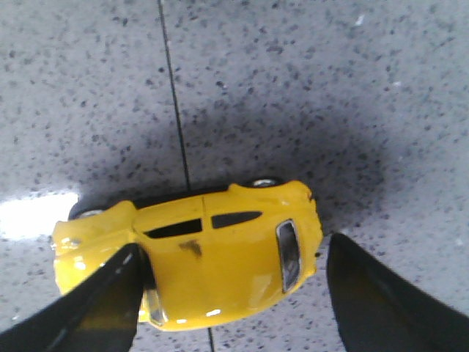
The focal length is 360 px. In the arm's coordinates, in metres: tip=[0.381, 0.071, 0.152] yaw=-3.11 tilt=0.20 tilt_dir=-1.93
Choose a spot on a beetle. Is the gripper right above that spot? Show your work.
Beetle: pixel (213, 253)
Going straight down, the gripper lands at: (241, 266)
Error right in the image: about -0.009 m
Error up in the image: about 0.007 m
Image right, in the arm's axes = (cos(yaw), sin(yaw)) = (cos(-3.11), sin(-3.11)) = (-1.000, -0.032)
Image up, in the arm's axes = (-sin(yaw), cos(yaw)) = (0.032, -1.000)
Move = error right * image right + error up * image up = -0.009 * (-1.000, -0.032) + 0.007 * (0.032, -1.000) = (0.009, -0.007) m
Target = tip + move = (0.381, 0.071) + (0.009, -0.007) = (0.390, 0.064) m
Distance to move = sqrt(0.009^2 + (-0.007)^2) = 0.011 m
Lined up (within 0.02 m)? 0.011 < 0.02, so yes
